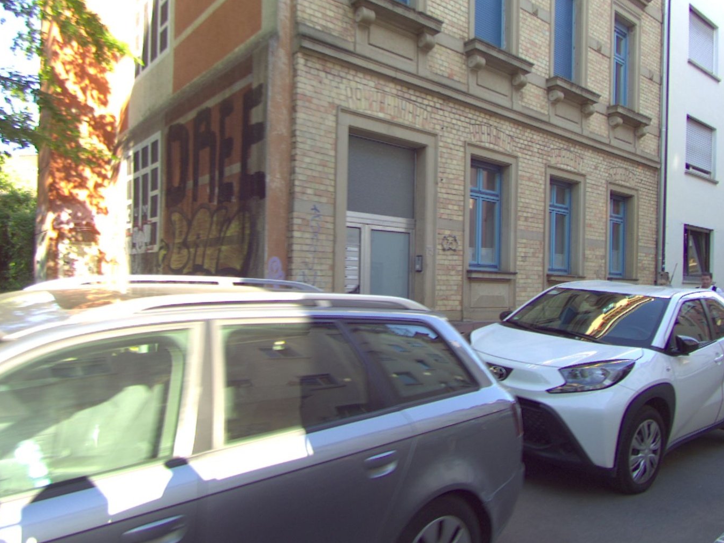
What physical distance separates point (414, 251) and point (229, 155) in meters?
2.98

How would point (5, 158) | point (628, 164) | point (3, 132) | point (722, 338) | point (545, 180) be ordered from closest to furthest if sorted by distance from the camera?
point (722, 338)
point (3, 132)
point (5, 158)
point (545, 180)
point (628, 164)

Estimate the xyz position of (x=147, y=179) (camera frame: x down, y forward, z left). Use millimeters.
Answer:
(-1693, 9755, 4084)

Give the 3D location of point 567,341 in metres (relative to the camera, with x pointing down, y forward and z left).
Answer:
(0.55, 4.56, -1.67)

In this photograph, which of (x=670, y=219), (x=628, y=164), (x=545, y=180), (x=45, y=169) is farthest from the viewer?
(x=670, y=219)

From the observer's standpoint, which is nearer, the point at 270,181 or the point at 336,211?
the point at 270,181

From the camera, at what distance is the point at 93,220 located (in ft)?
37.3

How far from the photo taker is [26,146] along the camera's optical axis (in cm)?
616

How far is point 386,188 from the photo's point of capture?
8596mm

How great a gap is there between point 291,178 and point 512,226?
458 centimetres

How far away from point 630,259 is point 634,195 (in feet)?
4.58

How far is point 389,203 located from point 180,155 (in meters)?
3.56

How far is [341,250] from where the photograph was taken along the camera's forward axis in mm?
6894

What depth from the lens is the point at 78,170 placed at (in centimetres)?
1117

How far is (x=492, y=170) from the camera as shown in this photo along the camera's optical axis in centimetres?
980

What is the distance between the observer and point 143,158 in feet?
32.7

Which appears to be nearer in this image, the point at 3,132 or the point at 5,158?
the point at 3,132

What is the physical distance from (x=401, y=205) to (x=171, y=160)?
3.96 m

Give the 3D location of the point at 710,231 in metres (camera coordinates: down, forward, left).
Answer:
(-1.07, 15.94, -9.63)

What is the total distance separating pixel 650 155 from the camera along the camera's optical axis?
12.6 metres

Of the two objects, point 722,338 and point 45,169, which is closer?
point 722,338

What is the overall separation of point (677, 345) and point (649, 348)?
1.18 ft

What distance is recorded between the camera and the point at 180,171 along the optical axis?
852 cm
